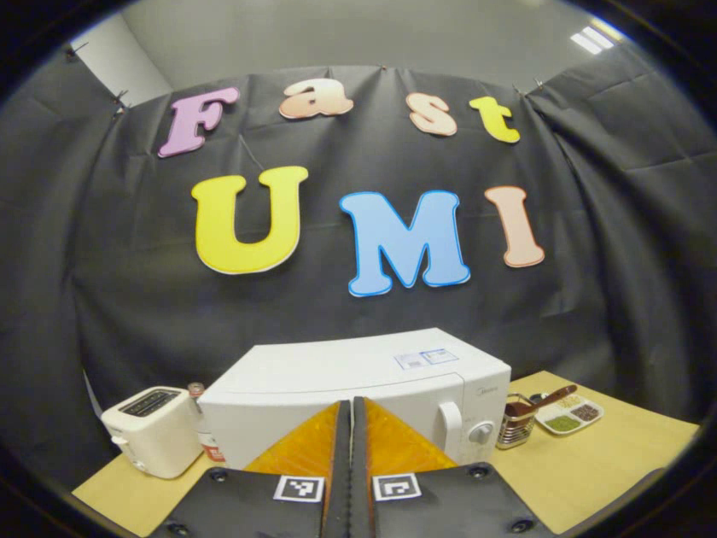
**What is the true 3D distance from the microwave near column 356, row 382 to point column 114, row 302?**
773 millimeters

**What is the true 3D distance from point column 376, row 104 to point column 458, row 333?**
945 millimeters

**What is the true 3D distance from point column 184, row 435 to point column 165, row 443?**
79 millimeters

